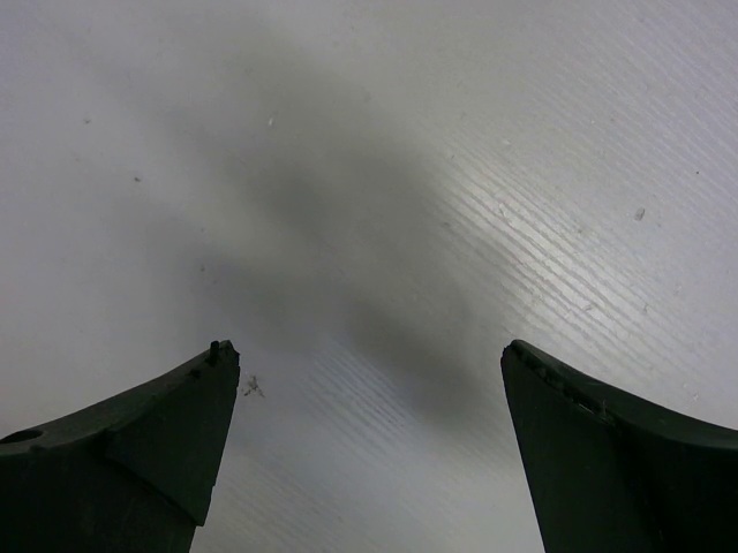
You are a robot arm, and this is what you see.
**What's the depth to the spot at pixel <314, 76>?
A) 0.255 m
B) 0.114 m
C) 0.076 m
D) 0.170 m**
D) 0.170 m

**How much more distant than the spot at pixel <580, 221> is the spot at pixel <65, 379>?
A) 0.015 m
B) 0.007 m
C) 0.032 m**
C) 0.032 m

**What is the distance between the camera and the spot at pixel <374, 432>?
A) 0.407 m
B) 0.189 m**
B) 0.189 m

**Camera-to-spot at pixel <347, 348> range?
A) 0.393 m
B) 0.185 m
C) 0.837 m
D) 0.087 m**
B) 0.185 m

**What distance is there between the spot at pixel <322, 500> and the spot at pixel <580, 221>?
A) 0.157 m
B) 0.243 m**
A) 0.157 m

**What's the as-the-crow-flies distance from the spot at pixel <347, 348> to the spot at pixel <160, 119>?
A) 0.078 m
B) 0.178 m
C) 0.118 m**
C) 0.118 m

